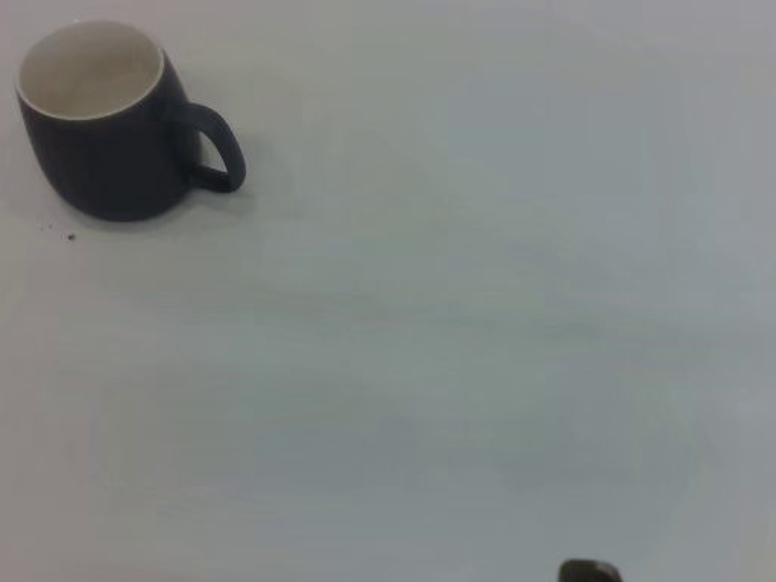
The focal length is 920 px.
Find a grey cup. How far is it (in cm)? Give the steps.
Location: (99, 145)
Endpoints: (32, 148), (186, 97)
Size in pixels = sqrt((186 - 32)**2 + (148 - 97)**2) = 162 px
Real size ~ 9.1 cm
Distance = focal length * real size / size in pixels = 920 * 9.1 / 162 = 51.7 cm
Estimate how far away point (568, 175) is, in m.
0.603
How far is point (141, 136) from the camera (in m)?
0.522
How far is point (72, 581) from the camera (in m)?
0.469
